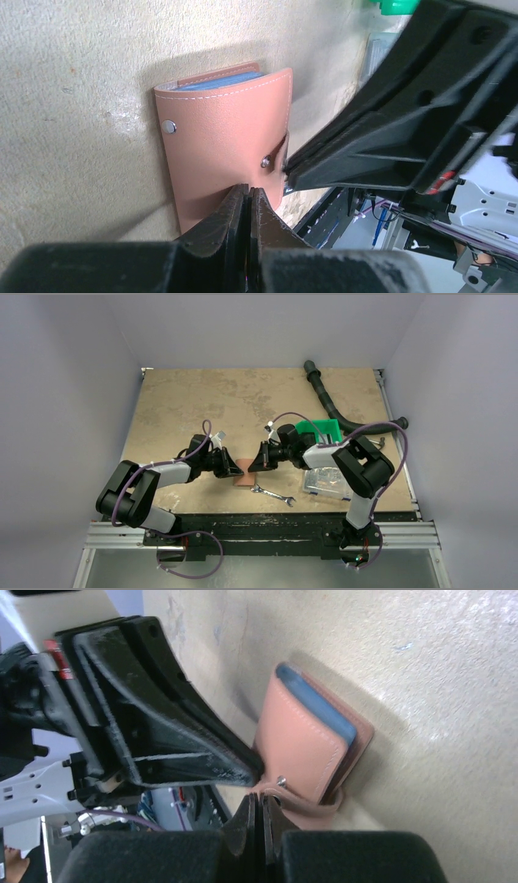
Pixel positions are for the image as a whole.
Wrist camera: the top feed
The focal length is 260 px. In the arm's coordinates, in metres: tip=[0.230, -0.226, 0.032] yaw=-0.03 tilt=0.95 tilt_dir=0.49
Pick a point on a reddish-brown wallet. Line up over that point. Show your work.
Reddish-brown wallet: at (223, 140)
Going straight down, the gripper lands at: (215, 174)
Error right in the picture ~ -0.015 m, ignoring height (the point only appears right of the landing spot because of the viewpoint)
Error up in the picture ~ 0.035 m
Picture right, in the arm's axes = (cos(yaw), sin(yaw)) = (cos(-0.03), sin(-0.03)) = (1.000, -0.030)
Picture up, in the arm's axes = (-sin(yaw), cos(yaw)) = (0.030, 1.000)
Move = error right * picture right + error up * picture up = -0.015 * (1.000, -0.030) + 0.035 * (0.030, 1.000) = (-0.014, 0.035) m
Target = tip + move = (0.230, -0.226) + (-0.014, 0.035) = (0.216, -0.191) m
Distance to move = sqrt((-0.014)**2 + 0.035**2) = 0.038 m
Lined up already (within 0.02 m)? 0.038 >= 0.02, so no
